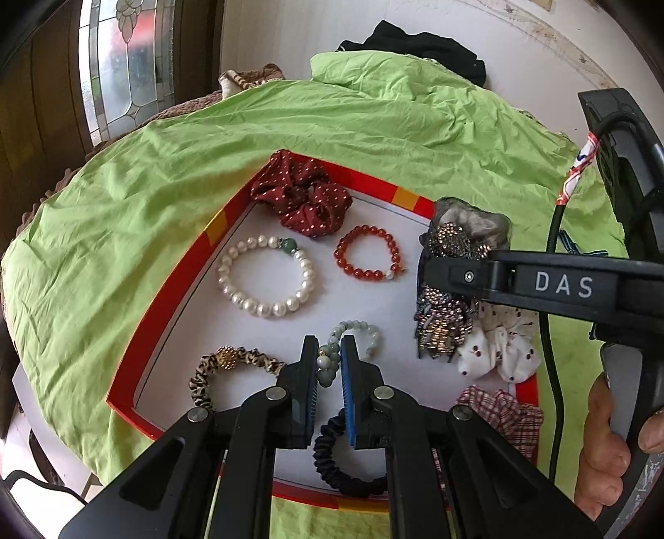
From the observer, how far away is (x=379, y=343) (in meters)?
0.162

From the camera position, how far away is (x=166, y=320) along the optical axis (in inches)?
5.18

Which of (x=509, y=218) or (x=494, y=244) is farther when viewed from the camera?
(x=509, y=218)

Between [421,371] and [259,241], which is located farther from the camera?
[259,241]

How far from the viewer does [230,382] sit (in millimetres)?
126

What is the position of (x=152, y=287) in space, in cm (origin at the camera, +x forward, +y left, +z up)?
(14.7, 12.3, -0.7)

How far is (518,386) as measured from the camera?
150 mm

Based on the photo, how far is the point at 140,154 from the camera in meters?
0.233

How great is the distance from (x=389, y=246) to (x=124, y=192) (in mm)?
273

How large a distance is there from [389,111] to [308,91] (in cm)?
17.3

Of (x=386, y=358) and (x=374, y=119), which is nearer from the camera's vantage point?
(x=386, y=358)

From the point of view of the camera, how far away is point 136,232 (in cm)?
16.7

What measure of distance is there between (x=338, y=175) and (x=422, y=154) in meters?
0.238

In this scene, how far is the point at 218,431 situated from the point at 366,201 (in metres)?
0.244

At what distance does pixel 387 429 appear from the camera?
0.067 metres

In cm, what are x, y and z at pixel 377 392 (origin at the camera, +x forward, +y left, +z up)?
(7.8, -1.6, -3.9)

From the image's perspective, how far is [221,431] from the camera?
64 mm

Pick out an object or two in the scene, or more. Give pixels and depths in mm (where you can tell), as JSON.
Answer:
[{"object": "red dotted scrunchie", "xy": [303, 199], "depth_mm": 199}, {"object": "red bead bracelet", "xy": [367, 257]}, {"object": "leopard hair tie", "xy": [224, 364]}, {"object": "window", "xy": [125, 62]}, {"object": "pale green bead bracelet", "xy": [365, 336]}, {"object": "pearl bracelet", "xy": [266, 282]}]
